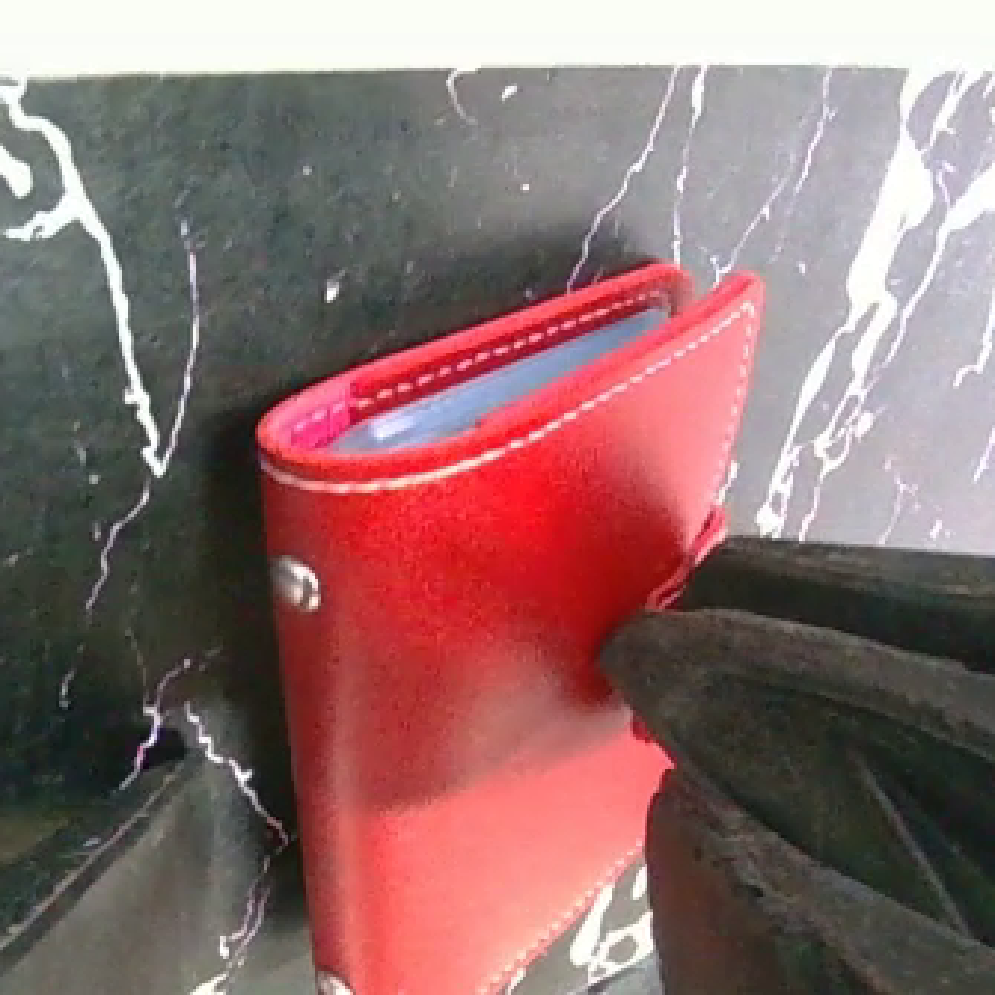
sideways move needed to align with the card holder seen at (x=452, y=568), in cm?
Right 0.4 cm

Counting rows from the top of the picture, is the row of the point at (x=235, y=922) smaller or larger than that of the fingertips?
Larger

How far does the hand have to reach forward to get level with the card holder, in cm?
0.7 cm

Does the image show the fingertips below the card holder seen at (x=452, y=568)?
Yes

